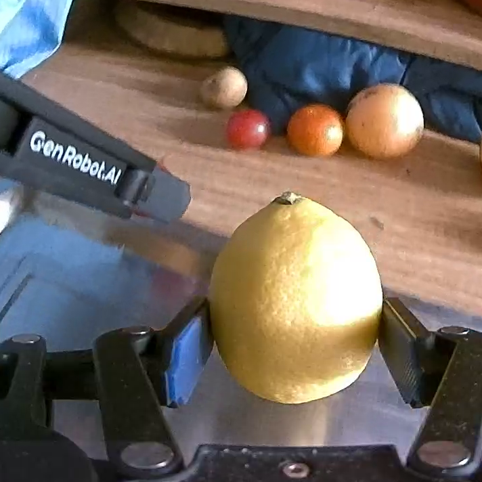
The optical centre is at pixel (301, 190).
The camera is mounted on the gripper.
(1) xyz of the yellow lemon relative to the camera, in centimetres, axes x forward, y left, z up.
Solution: [11.8, 0.0, -2.6]
